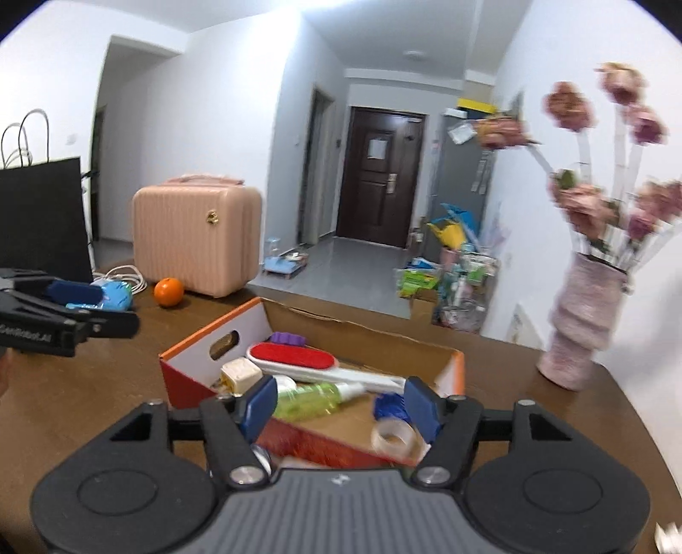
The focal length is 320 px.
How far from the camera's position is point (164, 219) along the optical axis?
0.588 meters

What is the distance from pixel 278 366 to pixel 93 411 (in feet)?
0.884

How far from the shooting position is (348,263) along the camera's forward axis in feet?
12.189

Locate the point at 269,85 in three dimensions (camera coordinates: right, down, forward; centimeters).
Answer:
(-65.9, -200.9, 229.9)

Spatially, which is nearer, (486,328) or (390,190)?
(486,328)

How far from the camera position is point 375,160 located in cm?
436.4

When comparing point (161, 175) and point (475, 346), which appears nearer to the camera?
point (475, 346)

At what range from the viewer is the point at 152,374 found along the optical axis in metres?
0.393

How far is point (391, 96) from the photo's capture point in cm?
389.0

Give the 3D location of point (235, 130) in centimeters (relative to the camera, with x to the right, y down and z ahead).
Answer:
(-100.3, -166.4, 252.0)

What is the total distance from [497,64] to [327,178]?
8.888ft

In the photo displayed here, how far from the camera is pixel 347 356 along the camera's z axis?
19.10 inches

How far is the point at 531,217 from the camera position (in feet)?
4.592

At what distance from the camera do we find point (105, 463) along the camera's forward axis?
48 mm

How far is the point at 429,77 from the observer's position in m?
3.434

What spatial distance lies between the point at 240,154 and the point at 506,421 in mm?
3080

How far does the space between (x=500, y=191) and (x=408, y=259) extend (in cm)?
211.4

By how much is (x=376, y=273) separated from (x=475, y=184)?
146.4 cm

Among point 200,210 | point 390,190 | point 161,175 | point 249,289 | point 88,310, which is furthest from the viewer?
point 390,190

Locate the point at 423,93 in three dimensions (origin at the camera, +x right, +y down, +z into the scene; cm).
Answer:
(118.5, -310.9, 374.3)

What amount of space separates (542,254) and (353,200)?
3.799 meters

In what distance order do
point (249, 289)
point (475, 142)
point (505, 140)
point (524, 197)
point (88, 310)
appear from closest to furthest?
point (88, 310) → point (505, 140) → point (249, 289) → point (524, 197) → point (475, 142)

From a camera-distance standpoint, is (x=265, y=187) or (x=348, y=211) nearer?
(x=265, y=187)
